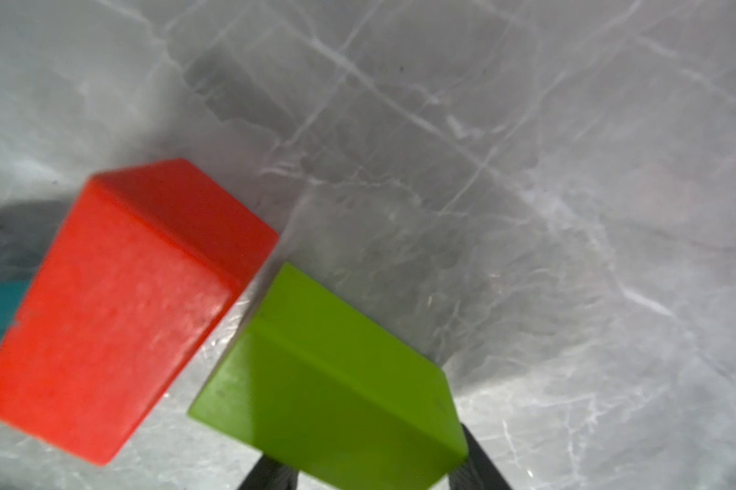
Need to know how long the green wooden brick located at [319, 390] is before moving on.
5.8 centimeters
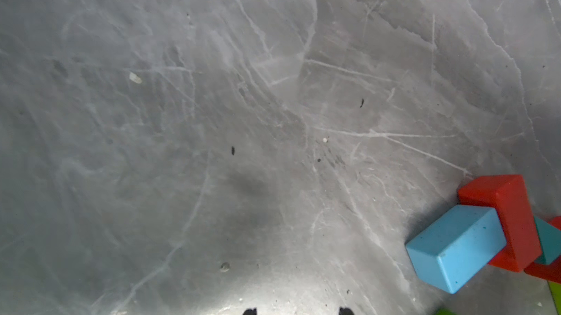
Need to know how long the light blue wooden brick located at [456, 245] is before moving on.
6.5 centimeters
